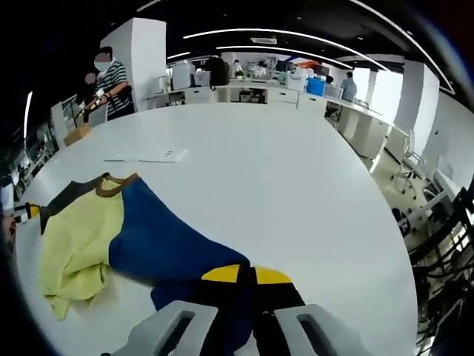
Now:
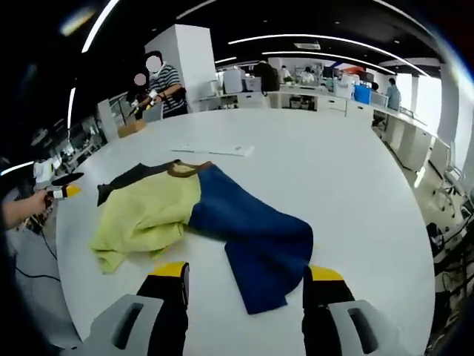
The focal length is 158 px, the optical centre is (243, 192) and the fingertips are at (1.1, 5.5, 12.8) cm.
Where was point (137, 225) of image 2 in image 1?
[64, 269]
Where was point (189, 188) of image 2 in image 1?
[112, 212]
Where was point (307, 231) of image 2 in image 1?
[243, 265]
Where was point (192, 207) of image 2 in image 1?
[109, 244]
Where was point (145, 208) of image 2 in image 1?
[71, 244]
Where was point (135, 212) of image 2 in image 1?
[64, 249]
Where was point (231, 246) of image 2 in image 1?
[157, 294]
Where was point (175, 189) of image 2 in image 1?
[100, 215]
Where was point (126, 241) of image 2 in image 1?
[59, 289]
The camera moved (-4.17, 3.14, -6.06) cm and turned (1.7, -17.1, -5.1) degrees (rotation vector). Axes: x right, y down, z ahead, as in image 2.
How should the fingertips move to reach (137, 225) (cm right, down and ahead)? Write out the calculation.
Same point in image 1: (64, 269)
Lens distortion: too large to triangulate
Depth ≈ 19.3 cm
Right of the camera ≈ -15.8 cm
Down from the camera ≈ 4.9 cm
Offset = (right, down, depth) − fingertips = (-15.8, 4.9, 19.3) − (1.1, 5.5, 12.8) = (-16.9, -0.6, 6.5) cm
Between the fingers? no
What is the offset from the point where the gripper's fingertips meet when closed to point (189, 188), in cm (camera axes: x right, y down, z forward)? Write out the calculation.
Same point in image 1: (112, 212)
Lens distortion: too large to triangulate
Depth ≈ 30.9 cm
Right of the camera ≈ -11.1 cm
Down from the camera ≈ -1.0 cm
Offset = (right, down, depth) − fingertips = (-11.1, -1.0, 30.9) − (1.1, 5.5, 12.8) = (-12.2, -6.5, 18.1) cm
Between the fingers? no
